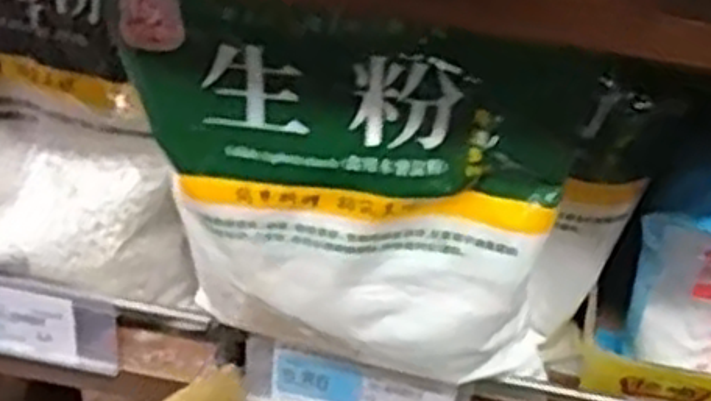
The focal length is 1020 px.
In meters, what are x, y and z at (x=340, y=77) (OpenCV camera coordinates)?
(-0.005, -0.039, 0.322)

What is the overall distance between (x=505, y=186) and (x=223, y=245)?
0.352 ft

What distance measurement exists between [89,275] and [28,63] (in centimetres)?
9.4

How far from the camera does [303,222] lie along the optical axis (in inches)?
14.11

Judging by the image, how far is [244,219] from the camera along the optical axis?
1.182ft

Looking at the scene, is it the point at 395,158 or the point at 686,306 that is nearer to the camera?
the point at 395,158

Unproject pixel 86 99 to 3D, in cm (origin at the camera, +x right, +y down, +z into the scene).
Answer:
(-10.6, -4.0, 40.9)

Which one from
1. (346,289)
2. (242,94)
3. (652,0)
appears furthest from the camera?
(346,289)

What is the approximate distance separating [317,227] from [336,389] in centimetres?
12.1

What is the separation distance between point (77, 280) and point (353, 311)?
0.440ft

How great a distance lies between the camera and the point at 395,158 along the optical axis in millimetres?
333

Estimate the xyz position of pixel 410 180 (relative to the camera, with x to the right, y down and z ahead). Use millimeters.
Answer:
(18, -7, 337)

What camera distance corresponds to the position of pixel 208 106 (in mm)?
335

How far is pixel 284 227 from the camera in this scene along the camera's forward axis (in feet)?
1.183

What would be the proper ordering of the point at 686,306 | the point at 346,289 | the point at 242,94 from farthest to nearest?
the point at 686,306 → the point at 346,289 → the point at 242,94

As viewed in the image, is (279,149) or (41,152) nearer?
(279,149)

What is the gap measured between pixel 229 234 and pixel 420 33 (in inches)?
4.13

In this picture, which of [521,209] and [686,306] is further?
[686,306]

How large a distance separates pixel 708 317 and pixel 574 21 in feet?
0.677

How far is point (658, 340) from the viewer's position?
1.407 ft

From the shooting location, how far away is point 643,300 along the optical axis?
16.86 inches

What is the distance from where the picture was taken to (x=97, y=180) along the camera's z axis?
0.433 m

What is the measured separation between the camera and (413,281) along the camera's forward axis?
1.229 ft
